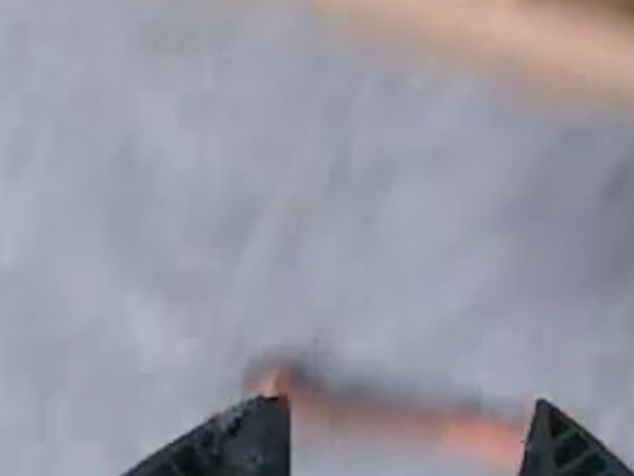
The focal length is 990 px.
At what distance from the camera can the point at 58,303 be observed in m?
0.228

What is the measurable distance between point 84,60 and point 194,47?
0.080 feet

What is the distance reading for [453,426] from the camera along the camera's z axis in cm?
22.9

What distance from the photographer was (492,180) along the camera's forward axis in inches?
9.02

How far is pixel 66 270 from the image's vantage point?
22.8 cm

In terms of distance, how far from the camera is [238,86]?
0.744ft

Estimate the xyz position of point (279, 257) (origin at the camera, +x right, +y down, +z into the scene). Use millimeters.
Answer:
(-9, 5, 229)

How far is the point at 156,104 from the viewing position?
0.743ft

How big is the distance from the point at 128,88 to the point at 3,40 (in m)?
0.029

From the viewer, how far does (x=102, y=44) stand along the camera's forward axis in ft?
0.741

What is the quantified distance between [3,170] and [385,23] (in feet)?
0.301

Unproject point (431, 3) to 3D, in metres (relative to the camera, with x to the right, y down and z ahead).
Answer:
(0.018, -0.038, 0.159)

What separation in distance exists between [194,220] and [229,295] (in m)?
0.019

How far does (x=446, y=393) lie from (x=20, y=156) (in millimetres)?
111

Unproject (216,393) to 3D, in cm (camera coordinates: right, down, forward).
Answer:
(-2.3, 3.6, 23.1)

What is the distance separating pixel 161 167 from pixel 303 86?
0.037 metres

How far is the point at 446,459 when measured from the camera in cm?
23.2

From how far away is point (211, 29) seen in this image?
8.91 inches
